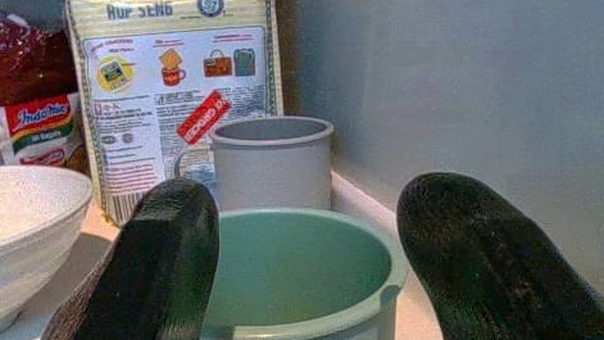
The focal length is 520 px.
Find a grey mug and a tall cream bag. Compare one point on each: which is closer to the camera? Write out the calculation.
Grey mug: at (269, 162), depth ≈ 32.9 cm
Tall cream bag: at (173, 55), depth ≈ 37.3 cm
Compare the depths: 32.9 < 37.3
Answer: grey mug
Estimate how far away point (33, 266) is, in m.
0.24
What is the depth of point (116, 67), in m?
0.37
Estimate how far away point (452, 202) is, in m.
0.09
